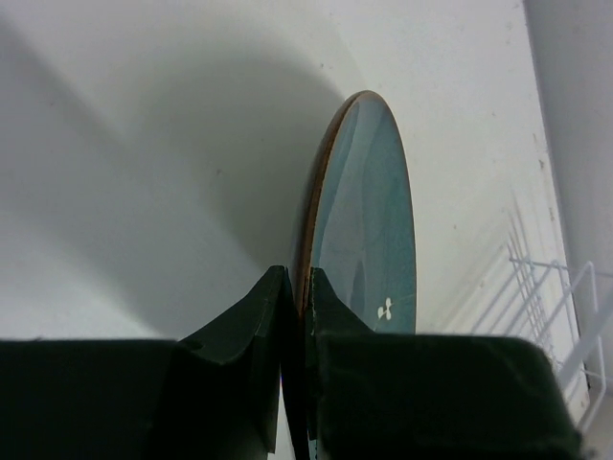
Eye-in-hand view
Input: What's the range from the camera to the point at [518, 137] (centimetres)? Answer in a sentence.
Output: Looking through the camera, the point at [518, 137] is about 37.1 cm away.
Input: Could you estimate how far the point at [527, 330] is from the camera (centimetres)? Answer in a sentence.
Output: The point at [527, 330] is at a depth of 50.3 cm.
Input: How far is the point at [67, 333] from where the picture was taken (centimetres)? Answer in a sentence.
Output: In camera coordinates, the point at [67, 333] has a depth of 18.2 cm.
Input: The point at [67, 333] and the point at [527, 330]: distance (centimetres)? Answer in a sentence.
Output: The actual distance between the point at [67, 333] and the point at [527, 330] is close to 53.1 cm.
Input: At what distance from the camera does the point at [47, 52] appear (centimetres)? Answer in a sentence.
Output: The camera sees the point at [47, 52] at a depth of 15.1 cm.
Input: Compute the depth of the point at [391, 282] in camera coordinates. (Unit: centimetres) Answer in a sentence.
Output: In this image, the depth of the point at [391, 282] is roughly 25.7 cm.
